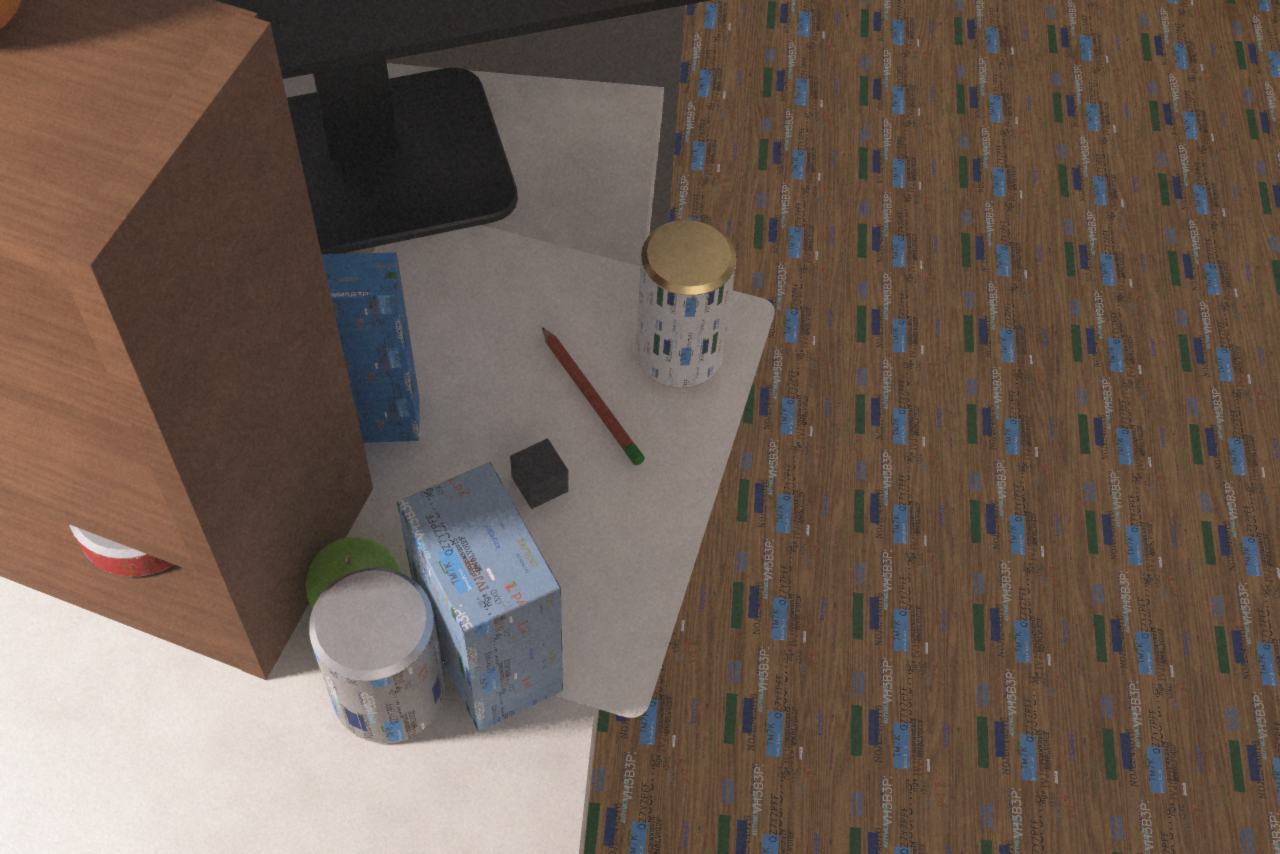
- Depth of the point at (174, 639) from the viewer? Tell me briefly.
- About 102.9 centimetres from the camera.
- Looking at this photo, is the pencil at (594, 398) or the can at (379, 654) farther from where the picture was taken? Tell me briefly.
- The pencil is the farther one.
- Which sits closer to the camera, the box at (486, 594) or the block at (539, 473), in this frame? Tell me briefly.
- It looks like the box is nearer.
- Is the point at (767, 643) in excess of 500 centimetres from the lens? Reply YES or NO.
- NO
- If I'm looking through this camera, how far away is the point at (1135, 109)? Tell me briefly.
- It's 263.9 centimetres away.
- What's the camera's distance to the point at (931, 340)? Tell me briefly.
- Approximately 236.4 centimetres.
